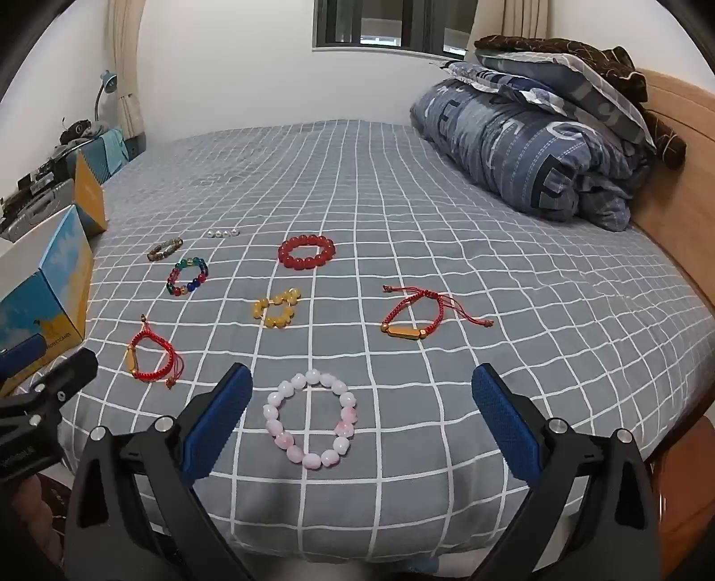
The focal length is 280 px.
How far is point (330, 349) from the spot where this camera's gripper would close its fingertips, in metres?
0.113

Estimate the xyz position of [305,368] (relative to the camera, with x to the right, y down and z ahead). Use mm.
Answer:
(-49, 65, 219)

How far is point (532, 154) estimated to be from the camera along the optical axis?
1.402 ft

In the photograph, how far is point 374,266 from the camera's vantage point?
334mm

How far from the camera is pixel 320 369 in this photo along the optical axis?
8.64 inches

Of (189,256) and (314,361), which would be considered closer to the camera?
(314,361)

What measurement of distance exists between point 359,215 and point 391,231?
7.7 centimetres

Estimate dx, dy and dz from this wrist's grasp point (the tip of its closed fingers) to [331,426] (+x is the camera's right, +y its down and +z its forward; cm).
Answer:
(-2.5, 5.8, 4.6)

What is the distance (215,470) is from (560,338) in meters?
0.340

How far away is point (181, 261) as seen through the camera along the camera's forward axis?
1.031 feet

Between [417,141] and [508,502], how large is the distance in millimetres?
1133

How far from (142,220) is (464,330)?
2.144 ft

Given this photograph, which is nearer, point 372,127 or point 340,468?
point 340,468

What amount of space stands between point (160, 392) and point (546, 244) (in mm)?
553

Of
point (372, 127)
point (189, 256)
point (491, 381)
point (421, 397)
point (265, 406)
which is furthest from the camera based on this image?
point (372, 127)

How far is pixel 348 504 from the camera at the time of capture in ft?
0.444

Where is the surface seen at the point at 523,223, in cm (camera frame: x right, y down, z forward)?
(31.0, -13.2, 46.1)

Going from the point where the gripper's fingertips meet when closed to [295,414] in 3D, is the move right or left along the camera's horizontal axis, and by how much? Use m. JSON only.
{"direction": "left", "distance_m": 0.052}

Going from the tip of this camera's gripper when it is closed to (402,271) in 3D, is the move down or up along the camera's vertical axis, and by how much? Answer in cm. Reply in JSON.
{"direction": "up", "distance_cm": 6.0}

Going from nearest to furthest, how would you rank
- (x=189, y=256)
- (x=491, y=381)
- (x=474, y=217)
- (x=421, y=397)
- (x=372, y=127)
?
(x=491, y=381)
(x=421, y=397)
(x=189, y=256)
(x=474, y=217)
(x=372, y=127)

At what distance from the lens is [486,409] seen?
0.095 meters

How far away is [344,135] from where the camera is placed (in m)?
0.964

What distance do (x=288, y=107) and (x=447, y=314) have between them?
1.229 metres

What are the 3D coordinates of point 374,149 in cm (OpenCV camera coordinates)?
(3.5, -49.7, 88.1)

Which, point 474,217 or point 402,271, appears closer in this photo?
point 402,271

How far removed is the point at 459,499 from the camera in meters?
0.135

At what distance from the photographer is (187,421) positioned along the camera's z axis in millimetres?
66
